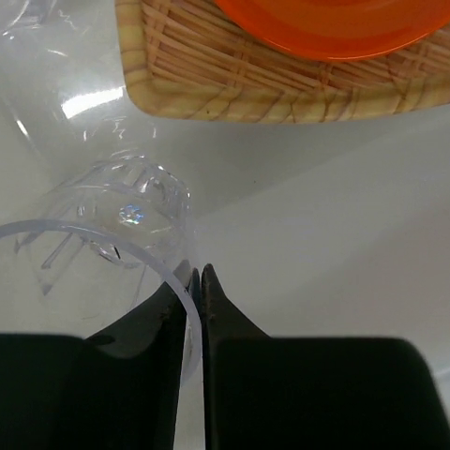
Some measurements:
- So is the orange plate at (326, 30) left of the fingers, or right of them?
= right
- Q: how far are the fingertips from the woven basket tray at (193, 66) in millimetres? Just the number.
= 89
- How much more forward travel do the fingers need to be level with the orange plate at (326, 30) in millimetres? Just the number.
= 86
